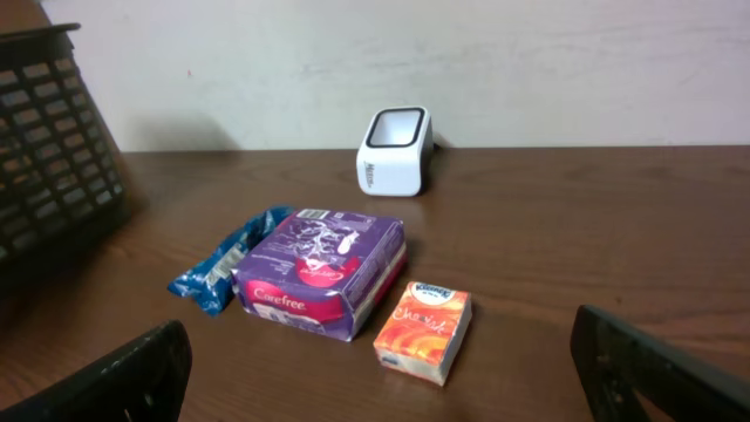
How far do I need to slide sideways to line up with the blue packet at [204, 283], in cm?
About 16.3 cm left.
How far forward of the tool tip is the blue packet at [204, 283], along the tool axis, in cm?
About 23.1 cm.
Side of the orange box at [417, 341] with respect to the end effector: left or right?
That's right.
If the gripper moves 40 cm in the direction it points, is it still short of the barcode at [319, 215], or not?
no
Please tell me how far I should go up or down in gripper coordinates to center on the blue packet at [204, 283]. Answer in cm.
Move the gripper 14.6 cm down.
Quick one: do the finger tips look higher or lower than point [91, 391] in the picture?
The finger tips are higher in the picture.
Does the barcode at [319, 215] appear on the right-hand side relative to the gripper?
no
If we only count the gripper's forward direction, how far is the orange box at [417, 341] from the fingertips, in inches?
5.3 in from the fingertips.
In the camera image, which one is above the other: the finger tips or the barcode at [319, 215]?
The barcode at [319, 215] appears above the finger tips in the camera image.
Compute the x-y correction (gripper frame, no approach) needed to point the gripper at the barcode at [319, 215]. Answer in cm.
Go 5.5 cm left and 9.5 cm down.
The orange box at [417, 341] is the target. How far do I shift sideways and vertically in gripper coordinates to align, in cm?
Go 3.2 cm right and 12.6 cm down.
